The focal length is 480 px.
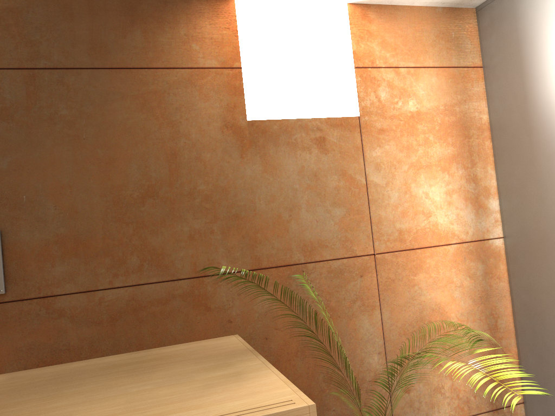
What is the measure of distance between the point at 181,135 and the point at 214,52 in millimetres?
437

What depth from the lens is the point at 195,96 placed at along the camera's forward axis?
2246 mm

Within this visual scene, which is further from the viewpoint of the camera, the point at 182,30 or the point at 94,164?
the point at 182,30

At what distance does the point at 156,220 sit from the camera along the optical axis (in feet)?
7.08

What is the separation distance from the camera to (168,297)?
2.15m

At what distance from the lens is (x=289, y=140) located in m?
2.36

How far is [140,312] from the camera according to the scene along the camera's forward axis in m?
2.11

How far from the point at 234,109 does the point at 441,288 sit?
1424mm

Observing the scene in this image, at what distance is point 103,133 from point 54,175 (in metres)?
0.27

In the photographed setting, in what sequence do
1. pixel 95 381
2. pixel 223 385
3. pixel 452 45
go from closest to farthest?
1. pixel 223 385
2. pixel 95 381
3. pixel 452 45

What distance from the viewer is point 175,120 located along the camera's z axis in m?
2.21

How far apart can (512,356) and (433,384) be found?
0.52 m

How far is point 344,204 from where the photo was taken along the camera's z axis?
2427 mm

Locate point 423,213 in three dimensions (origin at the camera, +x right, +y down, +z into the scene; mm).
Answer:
(773, 30, 2553)

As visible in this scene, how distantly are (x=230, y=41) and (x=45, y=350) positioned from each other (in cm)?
161

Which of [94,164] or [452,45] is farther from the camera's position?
[452,45]

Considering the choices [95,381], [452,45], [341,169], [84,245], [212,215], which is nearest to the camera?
[95,381]

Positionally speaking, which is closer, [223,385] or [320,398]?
[223,385]

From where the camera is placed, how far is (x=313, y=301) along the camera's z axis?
2344 millimetres

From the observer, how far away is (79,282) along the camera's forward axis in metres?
2.05

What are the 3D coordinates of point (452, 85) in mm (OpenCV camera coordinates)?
(968, -680, 2661)

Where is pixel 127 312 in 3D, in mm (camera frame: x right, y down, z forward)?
(-653, 455, 2096)

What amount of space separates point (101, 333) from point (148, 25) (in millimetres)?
1394
